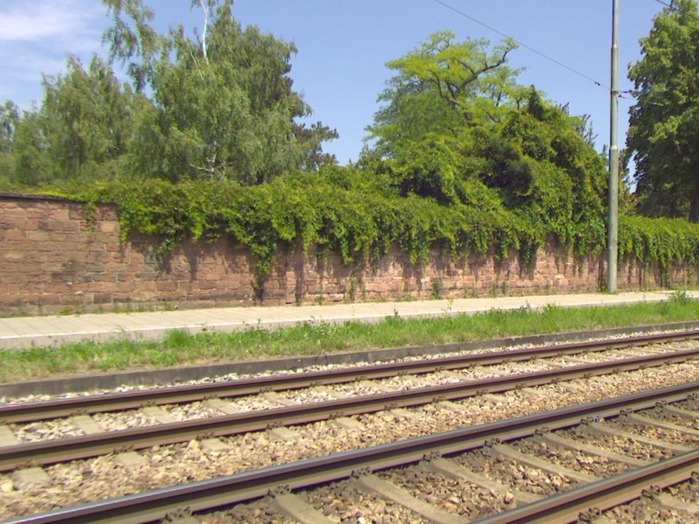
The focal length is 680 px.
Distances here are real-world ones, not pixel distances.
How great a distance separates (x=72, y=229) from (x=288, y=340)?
572cm

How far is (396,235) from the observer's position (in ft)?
56.2

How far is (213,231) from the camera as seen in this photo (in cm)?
1461

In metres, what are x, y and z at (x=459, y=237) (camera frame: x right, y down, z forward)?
(3.03, -0.65, 18.41)

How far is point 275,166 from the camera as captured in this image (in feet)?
111

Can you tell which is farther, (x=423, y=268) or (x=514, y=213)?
(x=514, y=213)

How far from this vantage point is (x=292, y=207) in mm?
15171

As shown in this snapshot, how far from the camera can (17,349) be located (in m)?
8.36

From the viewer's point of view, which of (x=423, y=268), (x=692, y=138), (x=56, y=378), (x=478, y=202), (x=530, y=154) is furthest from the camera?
(x=692, y=138)

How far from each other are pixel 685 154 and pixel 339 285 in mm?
27337

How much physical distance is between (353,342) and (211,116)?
2067 cm

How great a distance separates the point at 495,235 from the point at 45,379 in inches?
553

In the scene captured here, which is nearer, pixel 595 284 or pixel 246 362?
pixel 246 362

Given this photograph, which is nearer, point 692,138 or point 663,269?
point 663,269

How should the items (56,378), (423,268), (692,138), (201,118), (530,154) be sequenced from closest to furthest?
(56,378) < (423,268) < (530,154) < (201,118) < (692,138)

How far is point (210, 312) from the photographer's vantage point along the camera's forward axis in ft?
45.7

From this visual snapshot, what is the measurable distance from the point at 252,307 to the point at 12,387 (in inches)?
303

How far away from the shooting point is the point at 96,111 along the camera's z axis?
4027 centimetres

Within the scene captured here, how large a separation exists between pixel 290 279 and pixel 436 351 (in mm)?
5901

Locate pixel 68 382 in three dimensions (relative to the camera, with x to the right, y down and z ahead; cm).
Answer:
(-291, 122, 755)

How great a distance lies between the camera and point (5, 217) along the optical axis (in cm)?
1269

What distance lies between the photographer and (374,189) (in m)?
18.6

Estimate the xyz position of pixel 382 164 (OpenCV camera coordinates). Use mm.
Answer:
(942, -2643, 19127)
